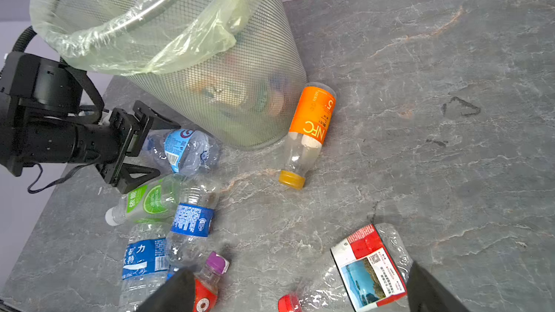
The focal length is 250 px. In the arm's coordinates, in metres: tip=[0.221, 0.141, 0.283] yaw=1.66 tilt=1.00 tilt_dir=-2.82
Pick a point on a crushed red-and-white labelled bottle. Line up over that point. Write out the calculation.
Crushed red-and-white labelled bottle: pixel (356, 279)
Spot straight below the gripper: (363, 281)
Error right in the image: about -0.007 m
Error up in the image: about 0.002 m
Image right, in the arm's axes = (cos(yaw), sin(yaw)) = (cos(1.66), sin(1.66)) = (-0.089, 0.996)
Image up, in the arm's axes = (-sin(yaw), cos(yaw)) = (-0.996, -0.089)
Move = error right * image right + error up * image up = -0.007 * (-0.089, 0.996) + 0.002 * (-0.996, -0.089) = (-0.001, -0.007) m
Target = tip + move = (0.221, 0.141) + (-0.001, -0.007) = (0.220, 0.134) m
Distance to move = sqrt((-0.001)^2 + (-0.007)^2) = 0.007 m
Already lined up (within 0.02 m)? 0.007 < 0.02, so yes
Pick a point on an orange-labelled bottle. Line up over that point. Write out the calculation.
Orange-labelled bottle: pixel (317, 103)
Spot straight below the gripper: (363, 281)
Error right in the image: about -0.041 m
Error up in the image: about 0.230 m
Image right, in the arm's axes = (cos(yaw), sin(yaw)) = (cos(1.66), sin(1.66)) = (-0.089, 0.996)
Image up, in the arm's axes = (-sin(yaw), cos(yaw)) = (-0.996, -0.089)
Move = error right * image right + error up * image up = -0.041 * (-0.089, 0.996) + 0.230 * (-0.996, -0.089) = (-0.225, -0.061) m
Target = tip + move = (0.221, 0.141) + (-0.225, -0.061) = (-0.004, 0.080) m
Distance to move = sqrt((-0.225)^2 + (-0.061)^2) = 0.233 m
Already lined up (within 0.02 m)? 0.233 >= 0.02, so no
